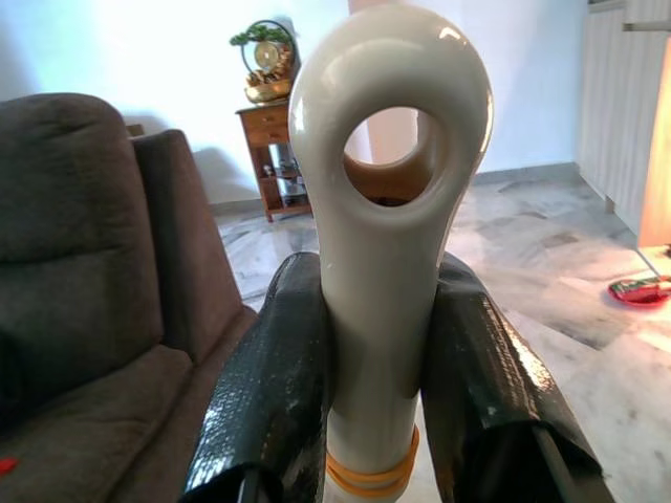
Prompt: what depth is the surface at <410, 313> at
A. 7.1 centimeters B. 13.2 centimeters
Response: A

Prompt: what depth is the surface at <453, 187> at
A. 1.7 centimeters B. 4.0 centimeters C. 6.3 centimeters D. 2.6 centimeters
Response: C

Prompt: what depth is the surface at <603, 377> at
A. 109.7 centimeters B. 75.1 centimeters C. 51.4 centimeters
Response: A

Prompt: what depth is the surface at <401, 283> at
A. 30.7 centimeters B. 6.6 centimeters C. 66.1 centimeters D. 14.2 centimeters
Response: B

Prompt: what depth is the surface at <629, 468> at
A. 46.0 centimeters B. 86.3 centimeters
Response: B

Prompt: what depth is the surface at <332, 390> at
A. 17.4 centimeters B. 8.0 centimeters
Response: B

